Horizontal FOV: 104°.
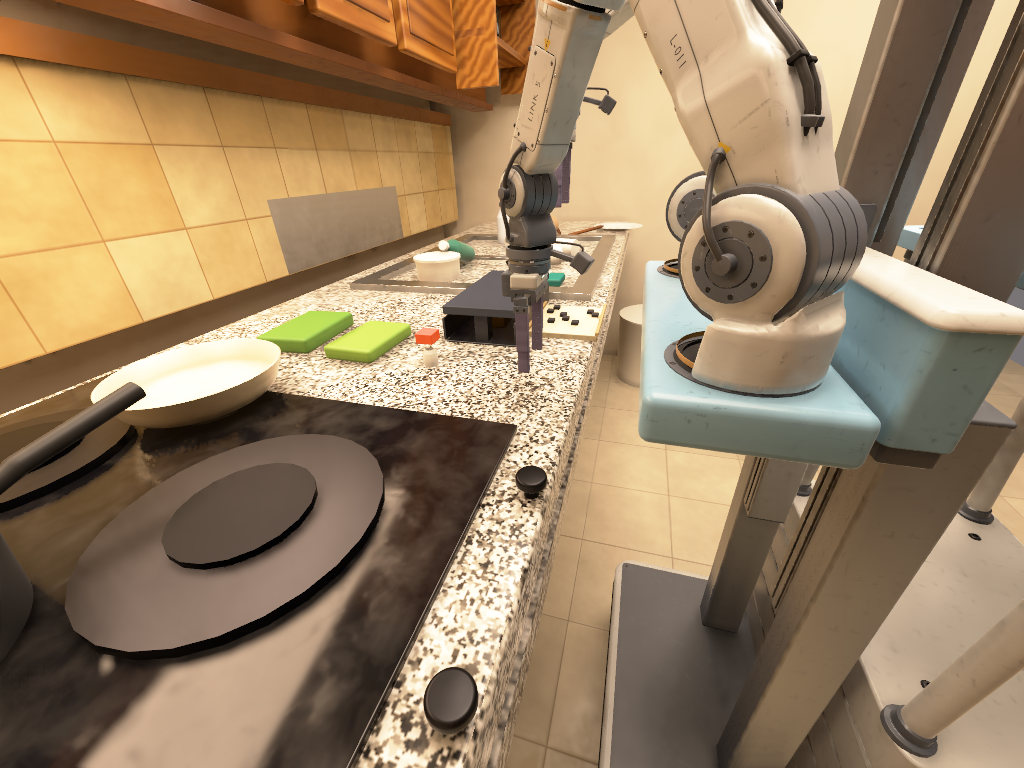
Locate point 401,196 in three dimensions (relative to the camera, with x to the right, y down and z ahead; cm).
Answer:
(-57.0, -96.7, 208.2)

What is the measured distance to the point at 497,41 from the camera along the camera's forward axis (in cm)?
177.6

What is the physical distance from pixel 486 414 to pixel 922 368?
0.468 m

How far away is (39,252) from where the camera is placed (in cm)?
84.3

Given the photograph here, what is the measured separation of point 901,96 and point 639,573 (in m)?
1.111

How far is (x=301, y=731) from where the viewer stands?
267 mm

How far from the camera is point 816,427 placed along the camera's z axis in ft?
1.003

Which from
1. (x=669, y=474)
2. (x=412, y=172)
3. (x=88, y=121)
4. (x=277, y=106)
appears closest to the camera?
(x=88, y=121)

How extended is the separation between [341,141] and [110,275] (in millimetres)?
1025

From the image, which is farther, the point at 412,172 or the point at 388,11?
the point at 412,172

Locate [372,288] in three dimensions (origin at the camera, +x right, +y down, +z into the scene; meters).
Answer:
(-0.437, -0.299, 1.264)

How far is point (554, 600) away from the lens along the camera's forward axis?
1.315m

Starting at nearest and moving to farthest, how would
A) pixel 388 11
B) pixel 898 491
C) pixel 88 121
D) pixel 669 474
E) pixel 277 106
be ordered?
pixel 898 491, pixel 88 121, pixel 388 11, pixel 277 106, pixel 669 474

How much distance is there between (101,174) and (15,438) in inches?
28.30

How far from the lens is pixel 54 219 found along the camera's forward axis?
2.820 ft

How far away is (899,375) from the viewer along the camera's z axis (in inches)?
11.80

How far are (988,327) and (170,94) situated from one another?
158.8 cm

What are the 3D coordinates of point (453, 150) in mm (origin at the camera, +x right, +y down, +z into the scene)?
(-377, -1504, 2600)

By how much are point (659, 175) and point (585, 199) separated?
0.438 metres

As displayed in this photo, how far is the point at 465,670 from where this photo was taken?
279 mm

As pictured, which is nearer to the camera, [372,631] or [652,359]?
[372,631]

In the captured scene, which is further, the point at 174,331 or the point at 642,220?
the point at 642,220

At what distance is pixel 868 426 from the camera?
29.6cm
